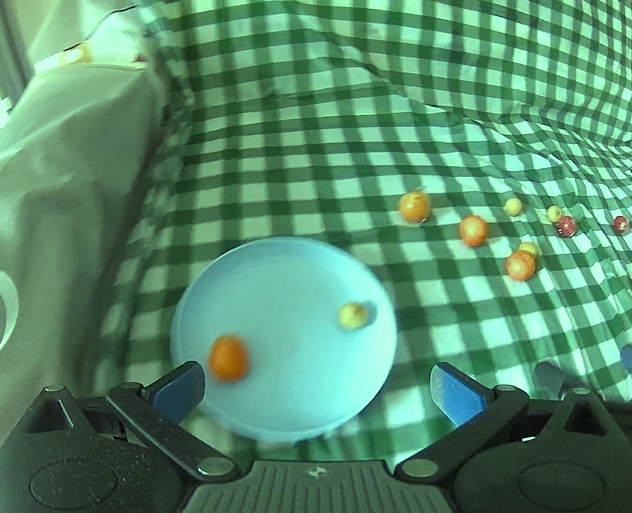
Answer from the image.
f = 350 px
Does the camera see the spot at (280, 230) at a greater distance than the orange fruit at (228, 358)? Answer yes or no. Yes
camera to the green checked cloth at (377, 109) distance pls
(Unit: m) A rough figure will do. From the viewpoint of this photo, the green checked cloth at (377, 109) is 0.52 meters away.
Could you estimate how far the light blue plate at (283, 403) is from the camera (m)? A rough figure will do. The image puts the light blue plate at (283, 403) at a depth of 0.27 meters.
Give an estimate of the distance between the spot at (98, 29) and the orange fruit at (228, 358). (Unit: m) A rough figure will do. From the spot at (98, 29) to the orange fruit at (228, 358) it is 0.59 meters.
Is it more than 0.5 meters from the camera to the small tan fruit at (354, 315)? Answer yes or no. No
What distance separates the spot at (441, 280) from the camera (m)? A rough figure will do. The camera is separated from the spot at (441, 280) by 0.36 meters.
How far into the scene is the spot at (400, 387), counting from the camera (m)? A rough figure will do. From where the picture was taken, the spot at (400, 387) is about 0.29 meters away.
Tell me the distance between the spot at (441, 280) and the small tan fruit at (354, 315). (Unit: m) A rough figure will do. The distance of the spot at (441, 280) from the small tan fruit at (354, 315) is about 0.12 meters.
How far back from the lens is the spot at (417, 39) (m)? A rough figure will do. In this image, the depth of the spot at (417, 39) is roughly 0.50 meters.
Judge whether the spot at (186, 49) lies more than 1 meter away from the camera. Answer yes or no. No
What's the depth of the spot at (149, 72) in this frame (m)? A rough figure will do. From the lens, the spot at (149, 72) is about 0.38 meters away.
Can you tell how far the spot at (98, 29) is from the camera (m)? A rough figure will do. From the viewpoint of this photo, the spot at (98, 29) is 0.41 meters away.
